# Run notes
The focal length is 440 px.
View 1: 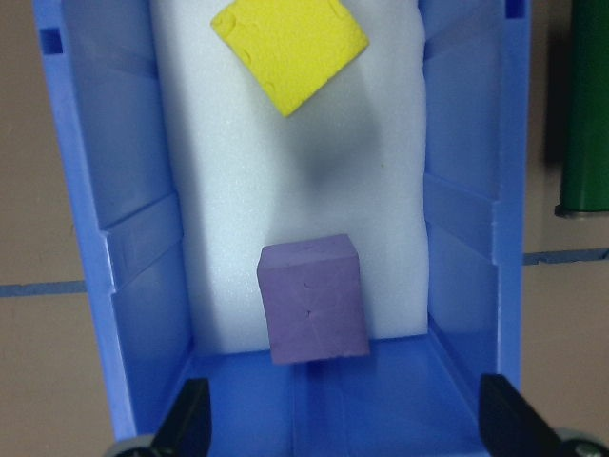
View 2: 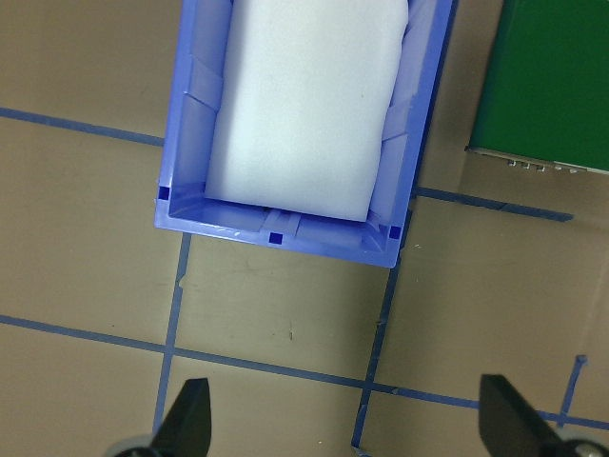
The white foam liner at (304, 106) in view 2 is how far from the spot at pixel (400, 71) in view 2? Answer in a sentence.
A string stretched from the spot at pixel (400, 71) in view 2 to the white foam liner at (304, 106) in view 2 would measure 3.8 inches.
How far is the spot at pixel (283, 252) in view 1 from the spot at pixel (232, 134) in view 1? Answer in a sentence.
The estimated distance from the spot at pixel (232, 134) in view 1 to the spot at pixel (283, 252) in view 1 is 3.3 inches.
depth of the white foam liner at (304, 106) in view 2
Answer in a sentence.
Judging by eye, the white foam liner at (304, 106) in view 2 is 17.4 inches from the camera.
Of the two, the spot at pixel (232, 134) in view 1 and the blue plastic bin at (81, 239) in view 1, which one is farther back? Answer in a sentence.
Of the pair the spot at pixel (232, 134) in view 1 and the blue plastic bin at (81, 239) in view 1, the one farther out is the spot at pixel (232, 134) in view 1.
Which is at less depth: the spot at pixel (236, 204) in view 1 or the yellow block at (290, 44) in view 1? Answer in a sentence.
Comparing how far the spot at pixel (236, 204) in view 1 and the yellow block at (290, 44) in view 1 are from the camera, the nearer is the yellow block at (290, 44) in view 1.
